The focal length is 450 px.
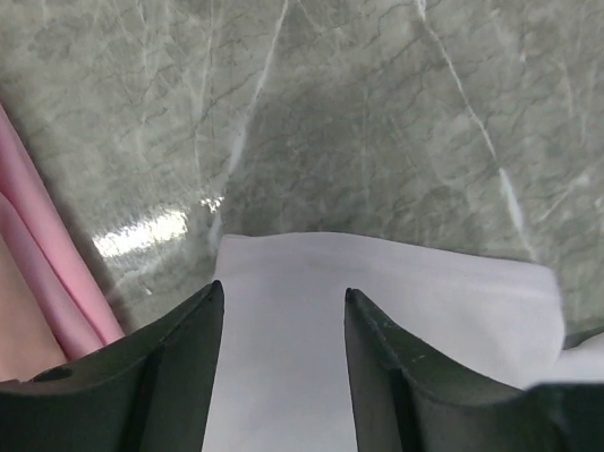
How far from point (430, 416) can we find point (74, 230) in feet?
0.597

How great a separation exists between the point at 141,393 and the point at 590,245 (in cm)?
23.1

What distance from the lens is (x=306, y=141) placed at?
202mm

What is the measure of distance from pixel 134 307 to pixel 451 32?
192 mm

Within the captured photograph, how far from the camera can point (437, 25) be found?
20.5 cm

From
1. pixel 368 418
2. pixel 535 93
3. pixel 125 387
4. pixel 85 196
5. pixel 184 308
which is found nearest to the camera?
pixel 125 387

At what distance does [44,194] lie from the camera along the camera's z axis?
0.181m

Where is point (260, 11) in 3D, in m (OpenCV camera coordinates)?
(-0.018, -0.092, 0.194)

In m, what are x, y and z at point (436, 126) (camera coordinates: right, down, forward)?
(0.063, -0.046, 0.209)

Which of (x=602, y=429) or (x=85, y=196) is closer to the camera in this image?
(x=602, y=429)

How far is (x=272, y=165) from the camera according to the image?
20.1cm

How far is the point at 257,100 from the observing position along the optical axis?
198 mm

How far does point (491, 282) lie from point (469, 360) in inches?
1.62

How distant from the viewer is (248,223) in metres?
0.202

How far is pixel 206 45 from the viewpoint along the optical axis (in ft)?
0.633

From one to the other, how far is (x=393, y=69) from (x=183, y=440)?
0.570 ft

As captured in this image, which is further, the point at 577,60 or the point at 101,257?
the point at 577,60

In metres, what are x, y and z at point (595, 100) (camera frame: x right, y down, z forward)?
(0.144, -0.062, 0.218)

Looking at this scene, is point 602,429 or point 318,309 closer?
point 602,429

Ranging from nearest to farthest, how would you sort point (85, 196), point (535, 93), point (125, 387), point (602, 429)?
1. point (602, 429)
2. point (125, 387)
3. point (85, 196)
4. point (535, 93)

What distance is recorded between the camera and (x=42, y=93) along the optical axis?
186 mm

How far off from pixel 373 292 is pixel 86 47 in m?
0.166

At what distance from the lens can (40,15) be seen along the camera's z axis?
18.3 cm
